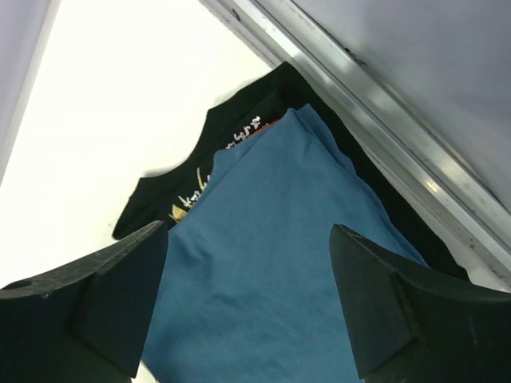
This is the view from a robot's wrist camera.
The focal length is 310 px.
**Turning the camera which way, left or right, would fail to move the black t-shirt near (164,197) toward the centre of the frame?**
Right.

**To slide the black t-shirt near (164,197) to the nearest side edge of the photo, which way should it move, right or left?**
Left.

